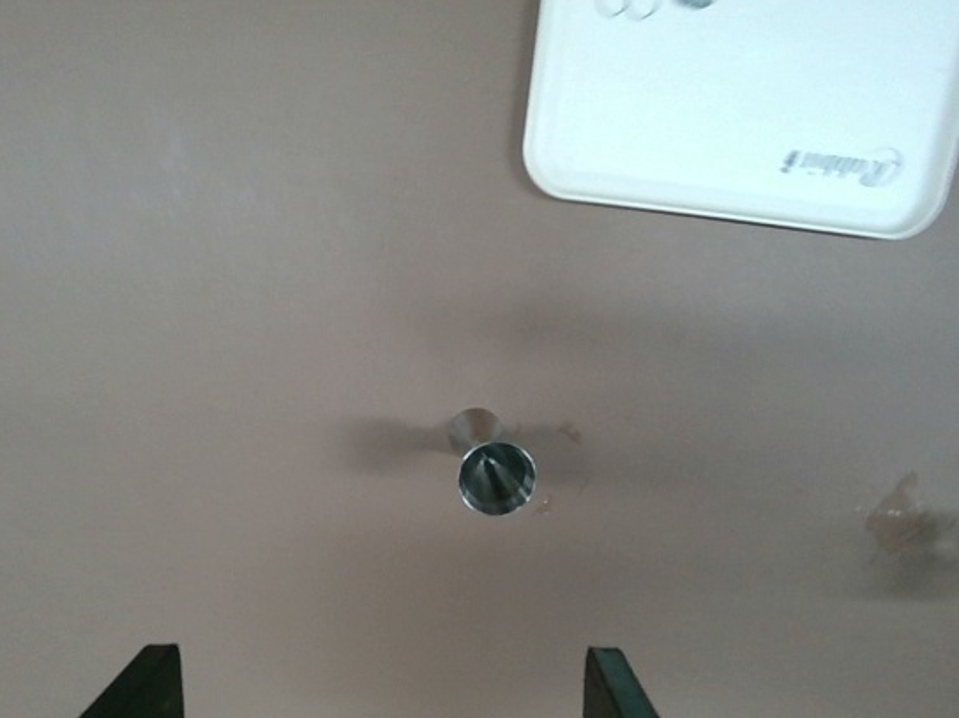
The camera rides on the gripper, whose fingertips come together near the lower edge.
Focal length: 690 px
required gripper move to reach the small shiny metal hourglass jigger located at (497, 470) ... right by 5.3 cm, up by 1.4 cm and forward by 25.9 cm
